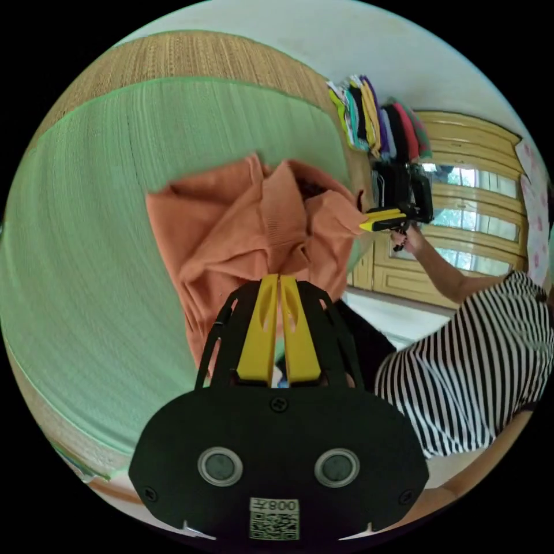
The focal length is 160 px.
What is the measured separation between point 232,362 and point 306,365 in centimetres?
3.3

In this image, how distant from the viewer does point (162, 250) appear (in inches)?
7.69

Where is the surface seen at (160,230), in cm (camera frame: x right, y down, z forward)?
(-16.4, -7.1, 18.6)

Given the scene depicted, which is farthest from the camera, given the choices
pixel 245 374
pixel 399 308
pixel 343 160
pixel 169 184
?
pixel 399 308

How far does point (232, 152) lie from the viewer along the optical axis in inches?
9.26

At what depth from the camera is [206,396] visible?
0.05m

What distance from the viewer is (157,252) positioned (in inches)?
7.88

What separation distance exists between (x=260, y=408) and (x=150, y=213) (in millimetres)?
251

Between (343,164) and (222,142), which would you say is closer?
(222,142)

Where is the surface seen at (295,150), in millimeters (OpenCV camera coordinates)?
(45, -338, 339)

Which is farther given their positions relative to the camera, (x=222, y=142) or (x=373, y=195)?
(x=373, y=195)

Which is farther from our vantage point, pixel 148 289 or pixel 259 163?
pixel 259 163

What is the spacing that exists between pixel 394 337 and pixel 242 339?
94.37 inches

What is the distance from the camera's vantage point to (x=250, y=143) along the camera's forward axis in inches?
10.05

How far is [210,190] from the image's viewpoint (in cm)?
23.1

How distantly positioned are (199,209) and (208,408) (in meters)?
0.25

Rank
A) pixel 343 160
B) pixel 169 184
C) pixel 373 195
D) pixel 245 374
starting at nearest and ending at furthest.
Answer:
pixel 245 374
pixel 169 184
pixel 343 160
pixel 373 195

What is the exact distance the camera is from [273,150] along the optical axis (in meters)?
0.29

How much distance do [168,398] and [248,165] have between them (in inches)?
19.43

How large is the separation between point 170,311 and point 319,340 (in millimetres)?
254

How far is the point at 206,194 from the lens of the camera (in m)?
0.23

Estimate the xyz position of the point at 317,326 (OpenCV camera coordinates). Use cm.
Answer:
(2.0, 2.3, 8.2)

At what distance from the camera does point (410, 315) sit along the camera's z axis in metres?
1.46
